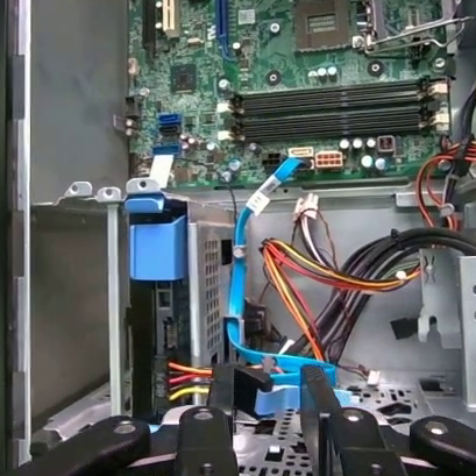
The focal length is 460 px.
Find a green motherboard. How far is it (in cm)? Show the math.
Location: (254, 69)
Opposite edges: (130, 54), (446, 54)
Size in the image = 446 − 130 = 316 px
Real size ≈ 24.4 cm
Distance = focal length × real size ÷ size in the image = 460 × 24.4 ÷ 316 = 35.5 cm
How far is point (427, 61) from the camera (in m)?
0.329
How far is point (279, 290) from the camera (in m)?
0.284
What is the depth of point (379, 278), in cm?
29.4
